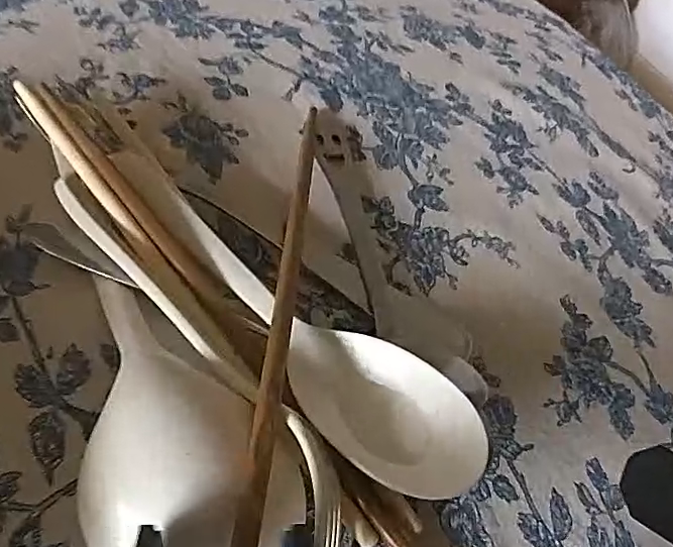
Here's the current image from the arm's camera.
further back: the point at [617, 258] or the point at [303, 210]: point at [617, 258]
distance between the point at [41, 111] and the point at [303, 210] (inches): 3.7
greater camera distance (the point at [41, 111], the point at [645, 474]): point at [41, 111]
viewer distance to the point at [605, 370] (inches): 8.3
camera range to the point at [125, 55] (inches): 10.1
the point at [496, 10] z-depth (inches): 15.5
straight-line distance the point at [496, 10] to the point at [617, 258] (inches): 8.8
